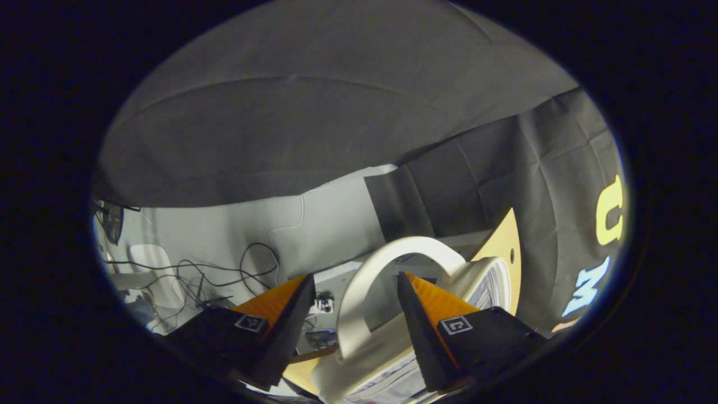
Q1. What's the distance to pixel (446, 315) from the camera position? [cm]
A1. ~7.7 centimetres

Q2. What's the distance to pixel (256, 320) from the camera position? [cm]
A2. ~6.4 centimetres

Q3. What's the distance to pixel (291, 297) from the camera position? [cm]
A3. ~10.7 centimetres

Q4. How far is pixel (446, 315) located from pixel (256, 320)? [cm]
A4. ~10.6 centimetres

